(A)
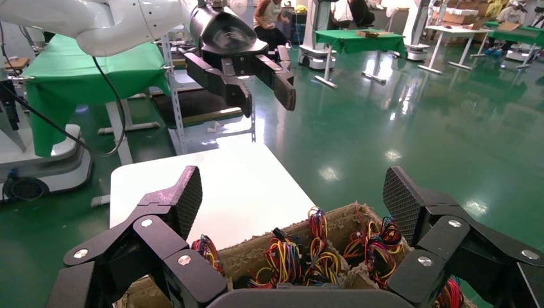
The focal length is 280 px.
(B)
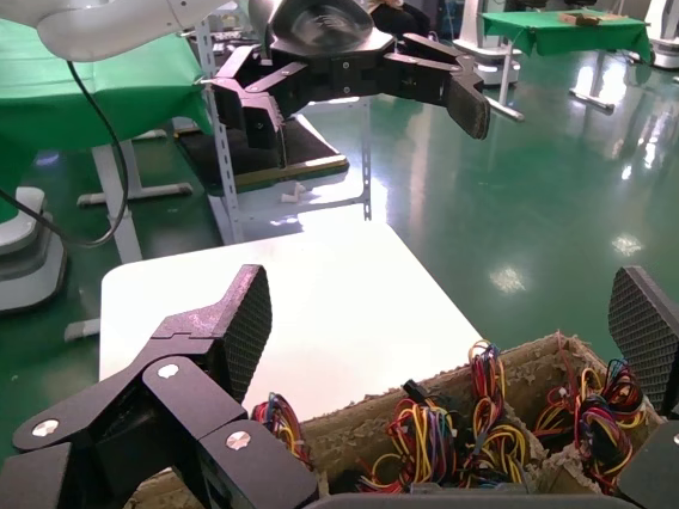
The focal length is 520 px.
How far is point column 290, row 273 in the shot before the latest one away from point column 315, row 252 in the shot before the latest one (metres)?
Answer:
Roughly 0.046 m.
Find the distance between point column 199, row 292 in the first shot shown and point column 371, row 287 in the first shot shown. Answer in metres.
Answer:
It comes to 0.380 m.
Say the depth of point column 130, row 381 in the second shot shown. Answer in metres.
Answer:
I'd estimate 0.100 m.
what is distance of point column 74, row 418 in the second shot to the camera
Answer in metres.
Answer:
0.092 m from the camera.
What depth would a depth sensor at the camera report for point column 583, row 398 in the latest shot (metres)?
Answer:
The camera is 0.390 m from point column 583, row 398 in the latest shot.
